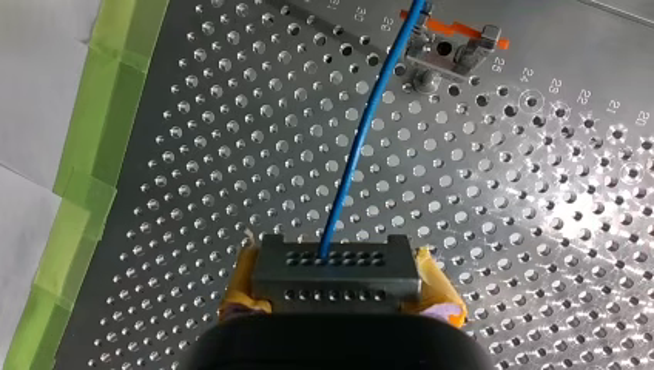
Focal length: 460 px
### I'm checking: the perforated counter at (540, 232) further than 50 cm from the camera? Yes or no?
No.

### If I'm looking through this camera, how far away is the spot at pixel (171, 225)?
36.4 cm from the camera.

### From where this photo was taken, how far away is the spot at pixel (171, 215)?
The camera is 36.3 cm from the spot at pixel (171, 215).

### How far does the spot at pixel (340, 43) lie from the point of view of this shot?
I'd estimate 32.6 cm.

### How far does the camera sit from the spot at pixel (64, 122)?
36.5 cm or so.

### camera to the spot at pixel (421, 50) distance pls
Depth: 20.0 cm.

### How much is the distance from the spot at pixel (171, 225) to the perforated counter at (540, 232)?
Just about 27.4 cm.

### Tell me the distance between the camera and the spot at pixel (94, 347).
Roughly 39.0 cm from the viewpoint.

